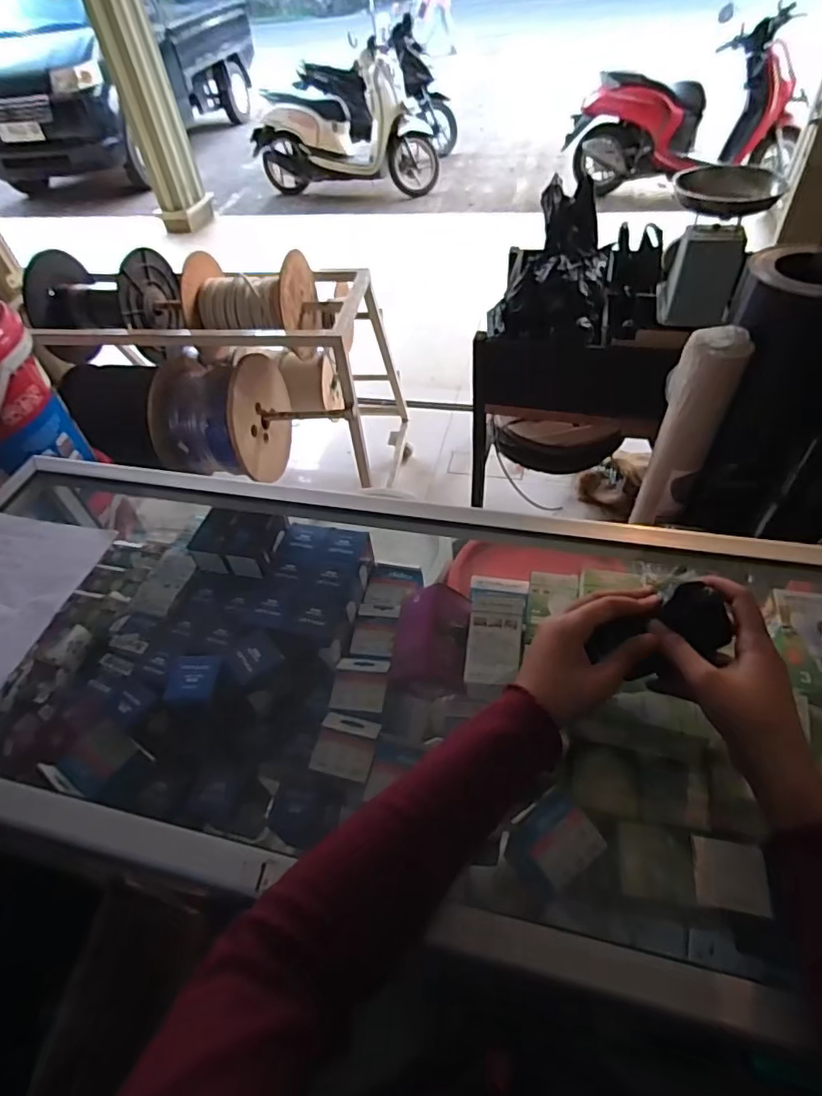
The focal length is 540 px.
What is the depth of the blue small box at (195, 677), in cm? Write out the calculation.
Edges: (166, 679), (217, 679)
Actual size ~ 5.4 cm
Size in the image = 217 - 166 = 51 px
Depth = focal length * actual size / size in the image = 540 * 5.4 / 51 = 57.2 cm
